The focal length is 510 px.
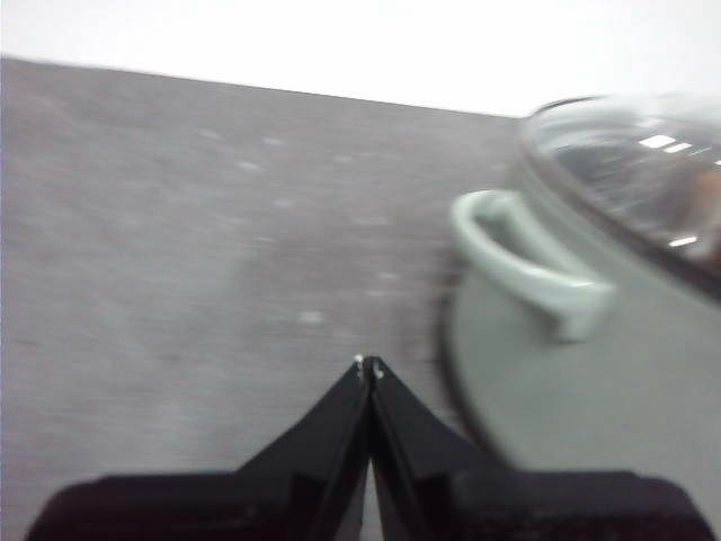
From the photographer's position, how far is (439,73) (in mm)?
722

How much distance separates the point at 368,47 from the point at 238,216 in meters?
0.396

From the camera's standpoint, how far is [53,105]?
0.552 metres

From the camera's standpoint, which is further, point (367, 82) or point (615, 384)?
point (367, 82)

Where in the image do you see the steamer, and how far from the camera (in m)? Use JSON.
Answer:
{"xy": [586, 384], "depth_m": 0.189}

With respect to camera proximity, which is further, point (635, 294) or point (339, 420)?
point (635, 294)

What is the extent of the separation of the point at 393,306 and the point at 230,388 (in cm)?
12.5

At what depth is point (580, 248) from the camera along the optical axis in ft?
0.605

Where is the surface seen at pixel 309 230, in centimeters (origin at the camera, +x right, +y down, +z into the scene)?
(-4.8, -3.3, 41.5)

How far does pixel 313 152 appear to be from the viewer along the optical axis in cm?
54.7

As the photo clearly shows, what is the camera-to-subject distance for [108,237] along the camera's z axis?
1.197ft

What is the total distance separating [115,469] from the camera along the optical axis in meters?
0.225

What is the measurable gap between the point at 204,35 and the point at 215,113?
0.475 feet

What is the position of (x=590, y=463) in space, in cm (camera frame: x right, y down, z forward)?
(8.4, 7.3, 19.5)

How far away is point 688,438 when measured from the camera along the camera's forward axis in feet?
0.559

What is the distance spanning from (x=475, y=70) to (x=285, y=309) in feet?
1.778

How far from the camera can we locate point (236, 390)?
10.63 inches

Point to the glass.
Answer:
(643, 158)

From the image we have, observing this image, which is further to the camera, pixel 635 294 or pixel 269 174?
pixel 269 174
